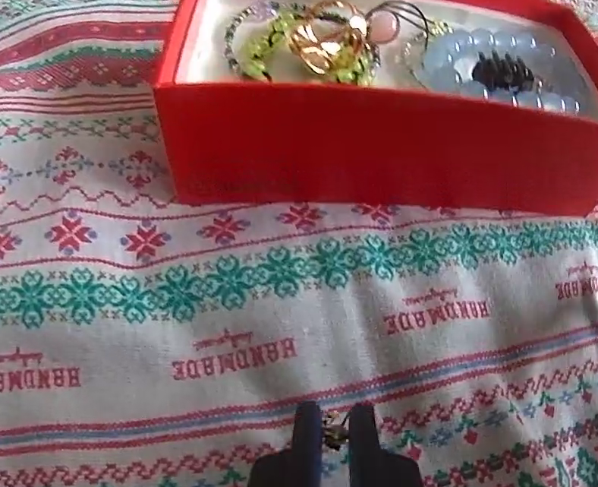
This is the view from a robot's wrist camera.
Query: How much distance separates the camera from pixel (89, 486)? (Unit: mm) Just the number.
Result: 112
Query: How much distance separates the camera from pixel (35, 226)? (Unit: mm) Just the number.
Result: 146
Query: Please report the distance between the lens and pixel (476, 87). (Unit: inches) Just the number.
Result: 6
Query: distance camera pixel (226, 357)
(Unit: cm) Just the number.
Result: 14
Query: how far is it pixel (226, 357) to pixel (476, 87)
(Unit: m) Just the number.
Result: 0.13
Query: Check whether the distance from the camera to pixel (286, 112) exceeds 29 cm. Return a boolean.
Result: False
